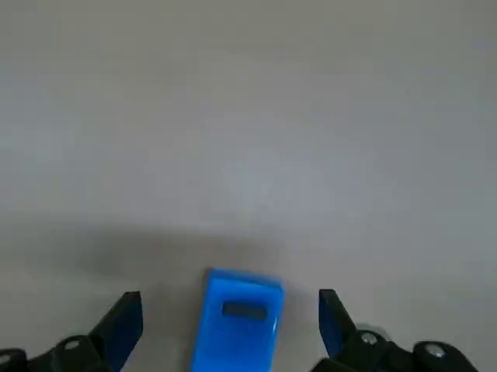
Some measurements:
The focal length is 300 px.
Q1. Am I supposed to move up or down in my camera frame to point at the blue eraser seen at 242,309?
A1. That's a move down.

